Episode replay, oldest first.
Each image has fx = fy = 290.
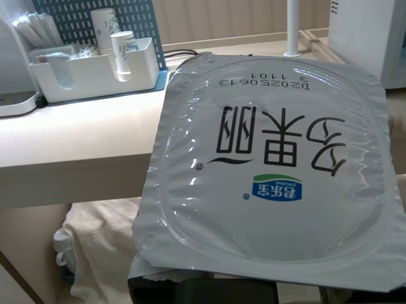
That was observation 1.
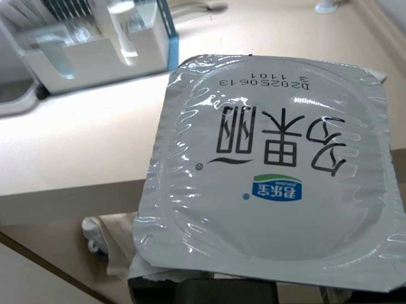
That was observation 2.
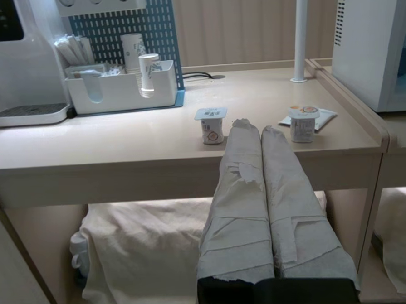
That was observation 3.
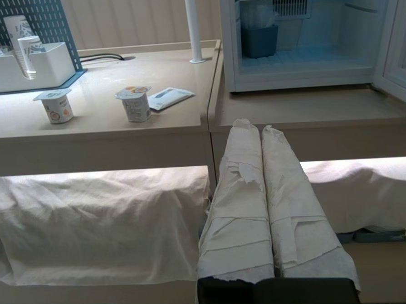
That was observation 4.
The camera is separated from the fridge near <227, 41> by 64.1 cm.
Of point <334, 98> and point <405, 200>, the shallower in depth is point <334, 98>.
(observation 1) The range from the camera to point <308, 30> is 102.1 cm.
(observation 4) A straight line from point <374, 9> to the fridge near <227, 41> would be 33.1 cm long.
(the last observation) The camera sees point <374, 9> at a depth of 61.4 cm.
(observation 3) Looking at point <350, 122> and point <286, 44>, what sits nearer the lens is point <350, 122>.
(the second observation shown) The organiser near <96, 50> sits 63.1 cm from the camera.
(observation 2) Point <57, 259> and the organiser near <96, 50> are 51.7 cm apart.
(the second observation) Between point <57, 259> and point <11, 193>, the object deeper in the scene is point <57, 259>.
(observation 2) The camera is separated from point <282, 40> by 65.9 cm.
